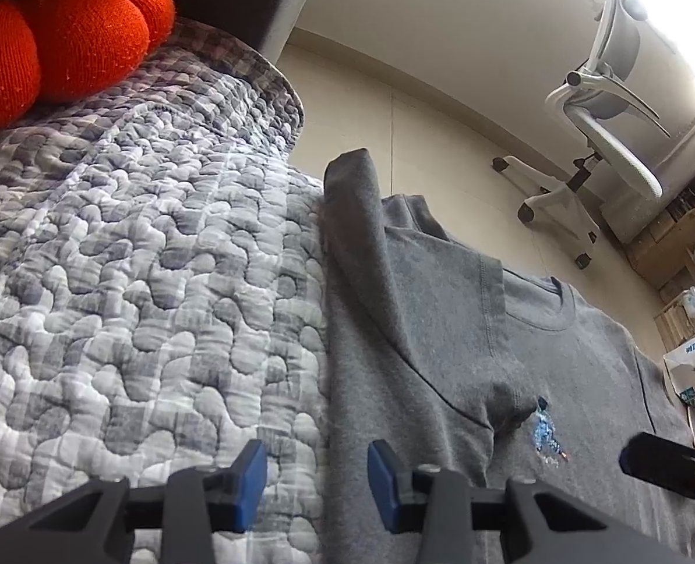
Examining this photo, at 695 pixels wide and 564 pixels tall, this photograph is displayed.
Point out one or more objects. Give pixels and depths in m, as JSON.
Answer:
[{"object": "grey T-shirt", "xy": [438, 358], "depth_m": 0.245}, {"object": "white office chair", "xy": [607, 113], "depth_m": 1.516}, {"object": "grey quilted sofa cover", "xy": [89, 288], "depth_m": 0.189}]

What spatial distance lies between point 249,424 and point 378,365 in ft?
0.249

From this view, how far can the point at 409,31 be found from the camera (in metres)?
1.733

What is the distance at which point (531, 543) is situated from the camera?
65 mm

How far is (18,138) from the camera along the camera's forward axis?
238 mm

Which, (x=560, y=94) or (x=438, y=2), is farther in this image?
(x=438, y=2)

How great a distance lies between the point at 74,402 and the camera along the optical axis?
149 mm

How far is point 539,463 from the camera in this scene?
23.8 centimetres

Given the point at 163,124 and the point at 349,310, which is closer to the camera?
the point at 349,310

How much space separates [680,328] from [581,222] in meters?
0.694

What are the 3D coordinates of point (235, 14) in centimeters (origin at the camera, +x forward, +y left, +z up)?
(43.3, 12.2, 32.1)

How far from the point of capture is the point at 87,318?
17.7 centimetres

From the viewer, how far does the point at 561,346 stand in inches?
12.99

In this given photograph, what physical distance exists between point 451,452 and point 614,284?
187.0cm

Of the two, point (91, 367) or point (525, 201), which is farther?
point (525, 201)

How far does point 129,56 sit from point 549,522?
0.390 meters

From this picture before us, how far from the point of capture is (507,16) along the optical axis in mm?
1610

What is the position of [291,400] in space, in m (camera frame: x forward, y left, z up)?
(0.199, 0.026, -0.055)
